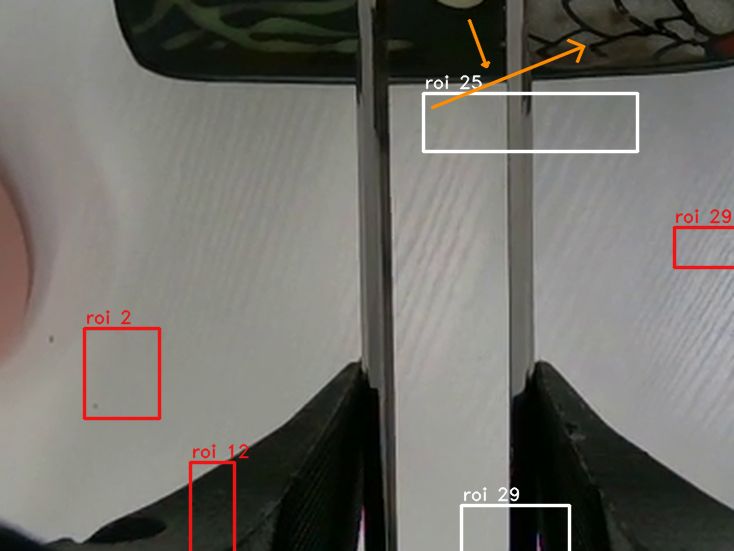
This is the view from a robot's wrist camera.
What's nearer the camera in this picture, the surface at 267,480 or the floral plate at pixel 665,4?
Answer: The surface at 267,480
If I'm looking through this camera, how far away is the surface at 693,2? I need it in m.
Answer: 0.200 m
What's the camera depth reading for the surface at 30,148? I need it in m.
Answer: 0.281 m
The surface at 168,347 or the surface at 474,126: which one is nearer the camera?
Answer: The surface at 474,126
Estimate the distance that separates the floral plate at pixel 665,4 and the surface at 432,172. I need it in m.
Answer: 0.086 m
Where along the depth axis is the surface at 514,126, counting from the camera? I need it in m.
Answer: 0.239 m
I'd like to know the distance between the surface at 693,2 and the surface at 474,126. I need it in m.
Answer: 0.074 m
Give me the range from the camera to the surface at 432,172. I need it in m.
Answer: 0.249 m
